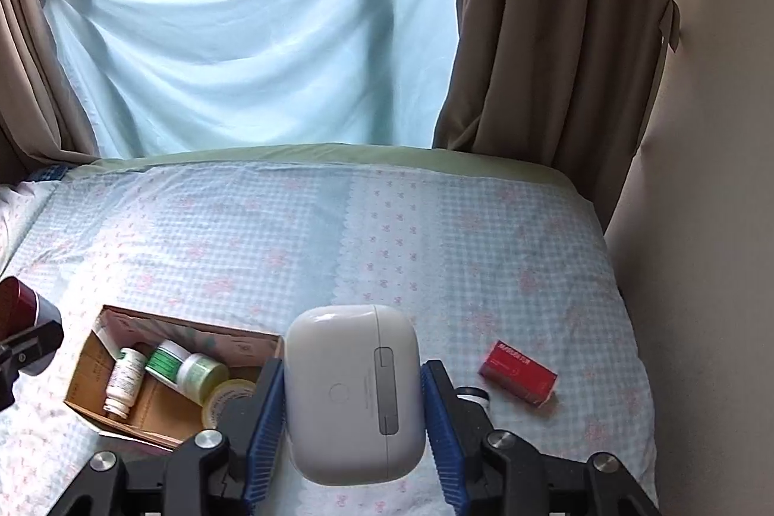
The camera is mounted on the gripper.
Which side should I shove the open cardboard box near (93, 377) from, left or right, so it slides out of the frame across the closer side edge? Return JSON. -> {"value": "right"}
To bring the open cardboard box near (93, 377) to the middle of the view, should the image content be dragged left or right? Return JSON. -> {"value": "right"}
